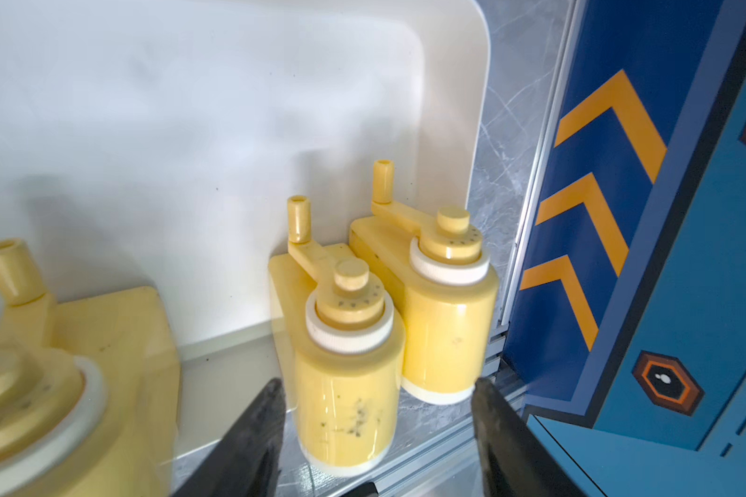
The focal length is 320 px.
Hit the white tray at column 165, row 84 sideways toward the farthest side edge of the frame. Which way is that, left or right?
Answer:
Right
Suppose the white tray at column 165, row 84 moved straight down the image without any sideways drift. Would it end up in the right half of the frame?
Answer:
No
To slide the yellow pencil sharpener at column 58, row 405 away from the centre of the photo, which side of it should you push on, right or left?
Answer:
Right
